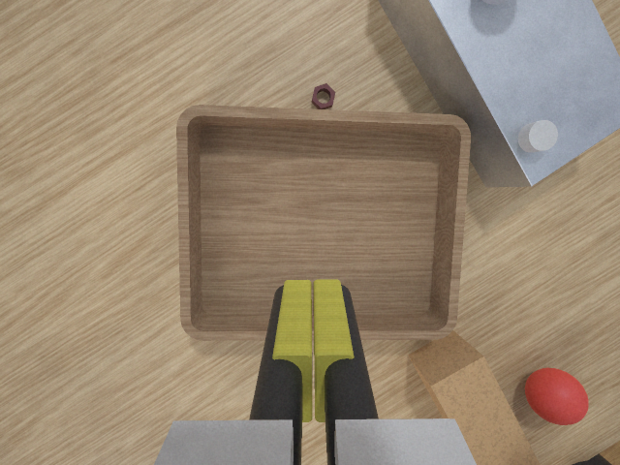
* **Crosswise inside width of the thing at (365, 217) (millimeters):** 146
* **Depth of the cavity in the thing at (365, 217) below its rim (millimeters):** 32
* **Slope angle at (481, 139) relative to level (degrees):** 90
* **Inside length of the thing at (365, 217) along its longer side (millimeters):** 184
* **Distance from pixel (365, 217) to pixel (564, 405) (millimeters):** 209
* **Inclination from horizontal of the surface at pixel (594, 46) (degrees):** 0
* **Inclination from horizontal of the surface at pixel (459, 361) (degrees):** 90
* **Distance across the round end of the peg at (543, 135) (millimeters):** 19
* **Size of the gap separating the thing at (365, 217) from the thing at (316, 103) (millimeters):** 8
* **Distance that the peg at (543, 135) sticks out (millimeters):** 10
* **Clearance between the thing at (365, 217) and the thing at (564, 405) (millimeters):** 98
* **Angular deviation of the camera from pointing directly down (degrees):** 8
